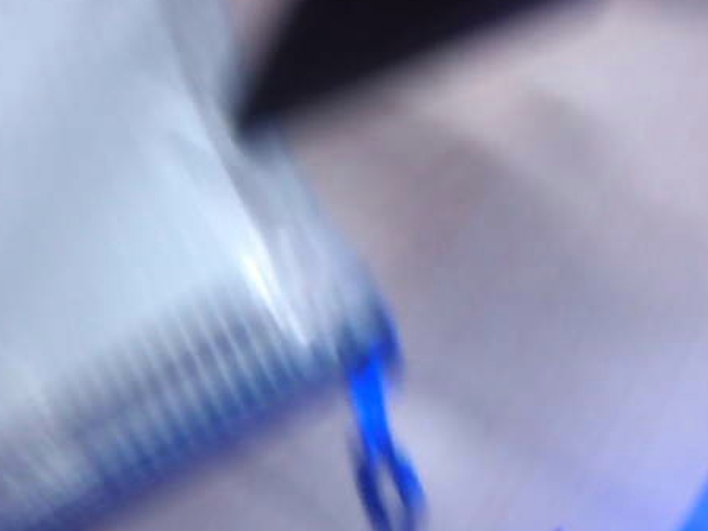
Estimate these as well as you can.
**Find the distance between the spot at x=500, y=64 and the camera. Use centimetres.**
25.7 centimetres

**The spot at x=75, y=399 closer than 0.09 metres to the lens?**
No

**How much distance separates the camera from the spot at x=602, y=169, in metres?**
0.234 metres

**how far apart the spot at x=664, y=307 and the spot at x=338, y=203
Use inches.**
4.0 inches

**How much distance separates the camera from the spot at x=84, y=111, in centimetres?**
25.5 centimetres

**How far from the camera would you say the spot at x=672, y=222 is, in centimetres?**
22.3 centimetres

